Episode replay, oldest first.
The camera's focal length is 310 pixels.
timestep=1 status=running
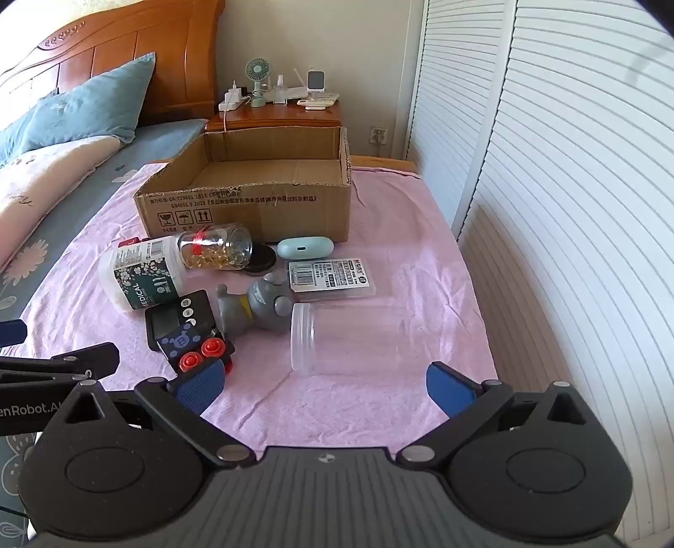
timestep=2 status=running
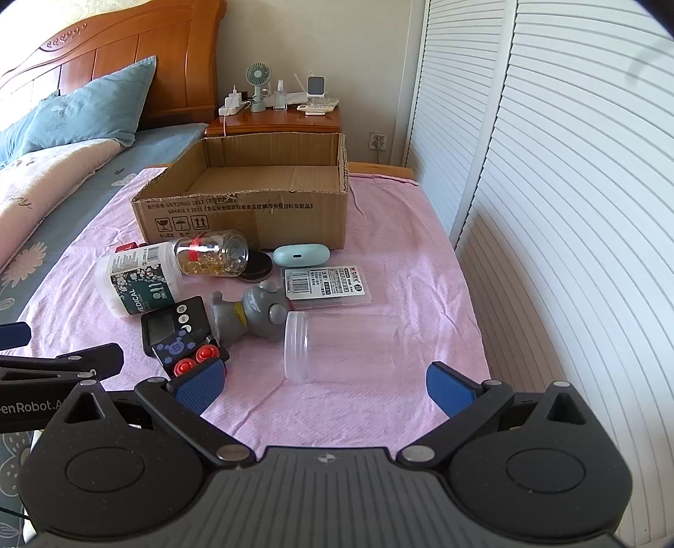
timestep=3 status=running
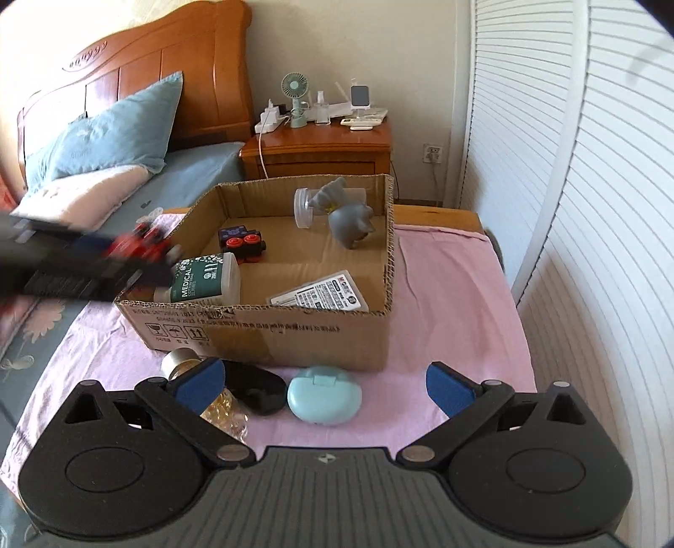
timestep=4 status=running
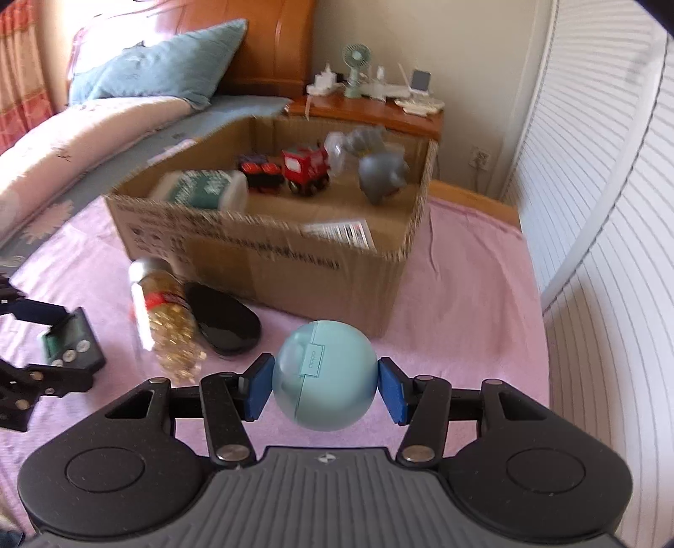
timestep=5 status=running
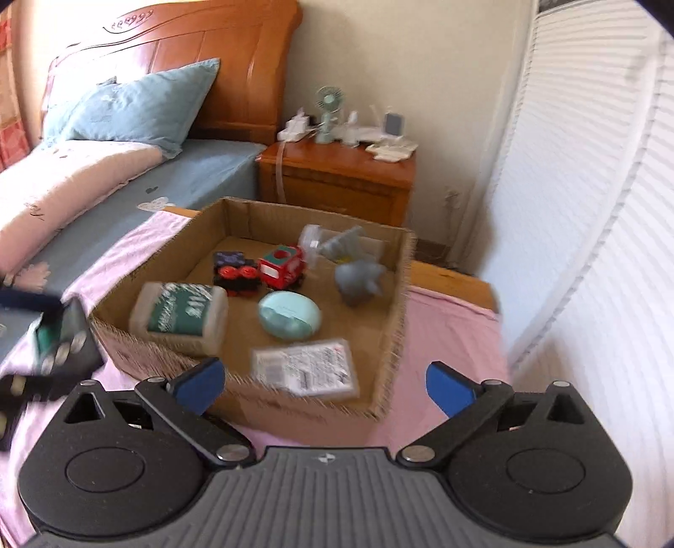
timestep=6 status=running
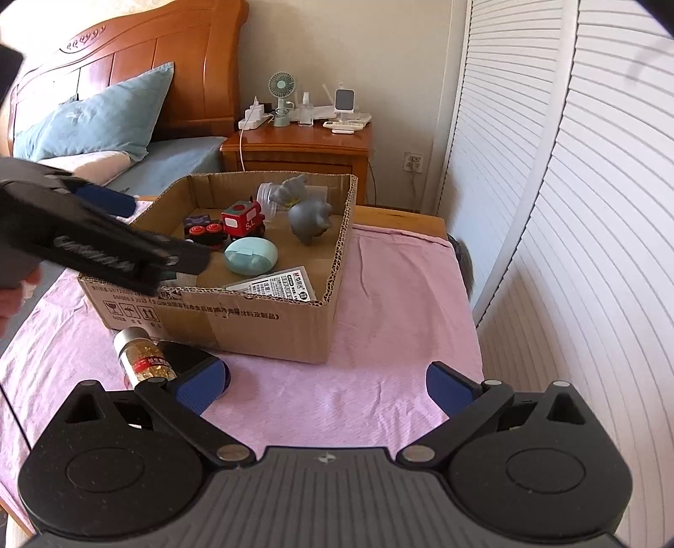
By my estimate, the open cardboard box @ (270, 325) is 23.1 centimetres from the camera.
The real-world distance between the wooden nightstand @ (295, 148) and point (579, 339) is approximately 85.1 centimetres.
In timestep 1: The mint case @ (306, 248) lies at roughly 30.4 centimetres from the camera.
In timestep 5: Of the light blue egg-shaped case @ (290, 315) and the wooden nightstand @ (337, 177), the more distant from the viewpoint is the wooden nightstand.
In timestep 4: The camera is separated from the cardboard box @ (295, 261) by 18.6 centimetres.
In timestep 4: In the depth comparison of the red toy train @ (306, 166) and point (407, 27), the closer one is the red toy train @ (306, 166).
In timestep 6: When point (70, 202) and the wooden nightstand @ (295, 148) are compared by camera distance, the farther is the wooden nightstand @ (295, 148).
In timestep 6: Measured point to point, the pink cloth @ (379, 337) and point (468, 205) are 79.9 centimetres apart.
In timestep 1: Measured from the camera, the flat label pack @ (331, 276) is 31.1 centimetres away.
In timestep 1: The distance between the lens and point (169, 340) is 22.8 centimetres.
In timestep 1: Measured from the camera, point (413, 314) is 29.1 centimetres away.
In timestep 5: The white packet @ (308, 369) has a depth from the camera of 25.5 centimetres.
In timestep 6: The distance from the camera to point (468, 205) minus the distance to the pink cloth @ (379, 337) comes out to 61.5 centimetres.
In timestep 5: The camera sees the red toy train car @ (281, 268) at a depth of 30.1 centimetres.
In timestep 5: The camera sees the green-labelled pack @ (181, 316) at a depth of 24.7 centimetres.
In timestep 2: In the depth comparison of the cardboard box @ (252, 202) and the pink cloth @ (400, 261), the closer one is the cardboard box.
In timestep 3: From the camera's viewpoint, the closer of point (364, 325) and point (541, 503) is point (541, 503).
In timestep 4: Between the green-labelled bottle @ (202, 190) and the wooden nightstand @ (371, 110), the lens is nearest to the green-labelled bottle.
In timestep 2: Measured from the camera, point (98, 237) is 37.6 centimetres away.
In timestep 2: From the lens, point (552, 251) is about 38.5 centimetres away.
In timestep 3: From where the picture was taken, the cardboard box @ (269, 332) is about 23.5 centimetres away.
